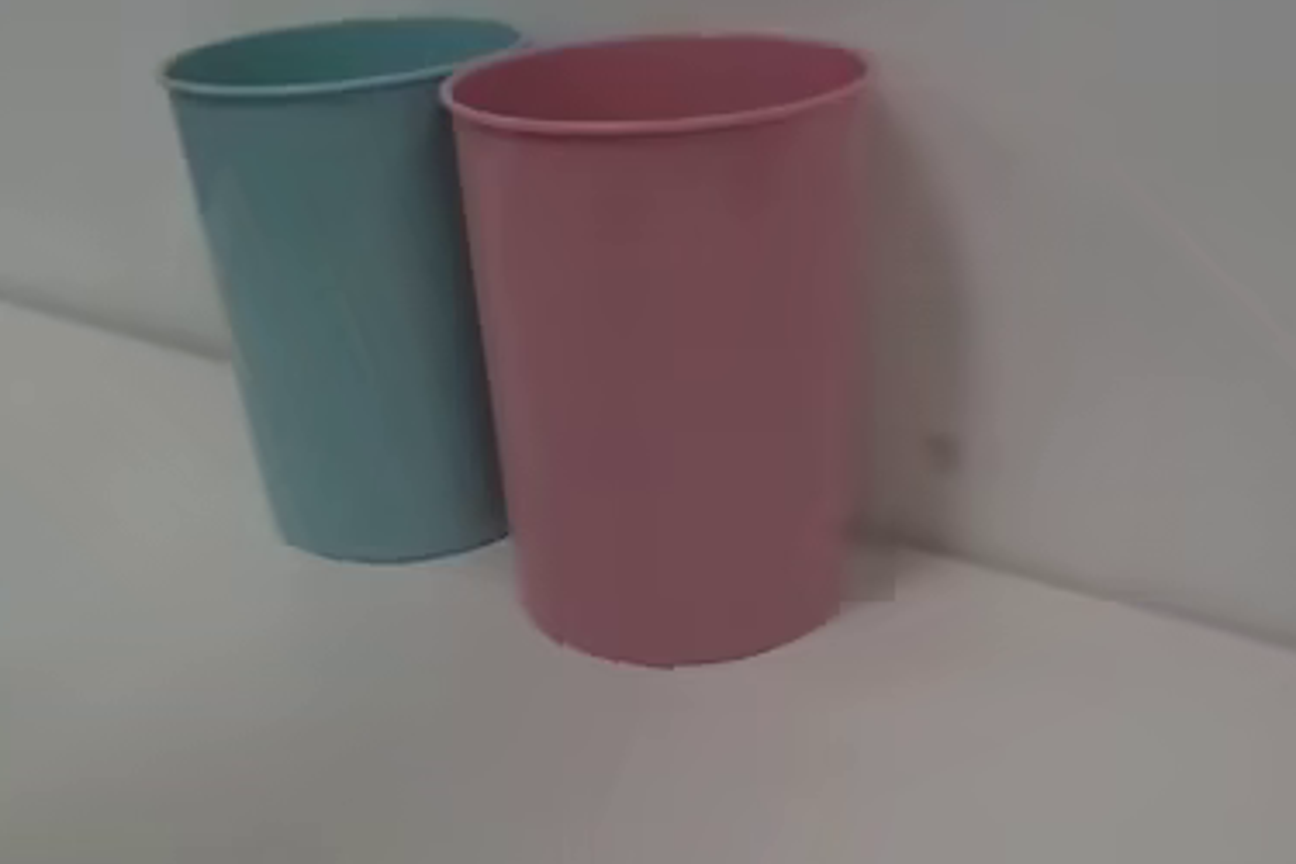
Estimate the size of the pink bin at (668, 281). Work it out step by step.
True size ≈ 26.2 cm
Opposite edges: (656, 39), (656, 661)
Size in pixels = 661 - 39 = 622 px
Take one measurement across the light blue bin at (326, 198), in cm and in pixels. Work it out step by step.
True size ≈ 26.2 cm
Opposite edges: (340, 22), (340, 554)
Size in pixels = 554 - 22 = 532 px
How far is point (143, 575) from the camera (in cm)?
65.3
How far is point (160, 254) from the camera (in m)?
0.88
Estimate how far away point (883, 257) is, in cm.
57.5
